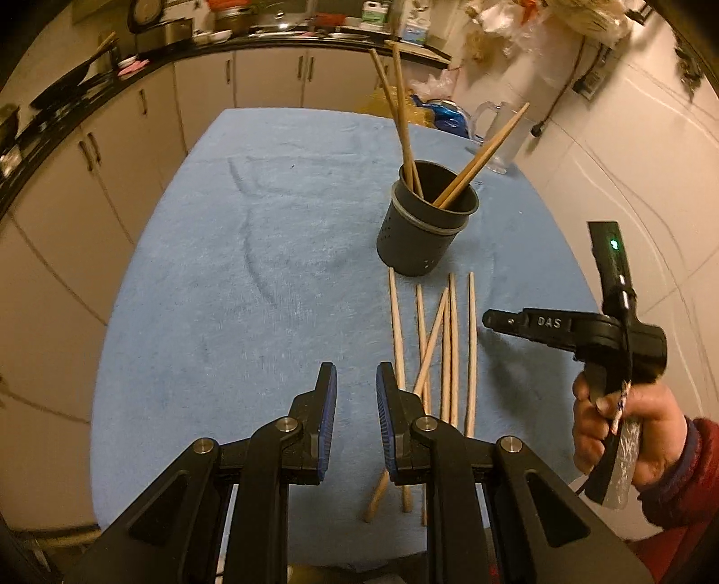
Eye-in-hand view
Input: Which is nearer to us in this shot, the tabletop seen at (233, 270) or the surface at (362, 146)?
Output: The tabletop seen at (233, 270).
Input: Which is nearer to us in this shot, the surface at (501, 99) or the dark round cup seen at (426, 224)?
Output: The dark round cup seen at (426, 224).
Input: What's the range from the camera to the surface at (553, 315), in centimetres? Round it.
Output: 16 cm.
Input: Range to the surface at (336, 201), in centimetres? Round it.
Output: 34 cm.
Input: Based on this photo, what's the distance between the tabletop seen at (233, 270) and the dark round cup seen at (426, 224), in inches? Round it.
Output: 8 in.
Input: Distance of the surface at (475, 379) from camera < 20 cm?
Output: No.
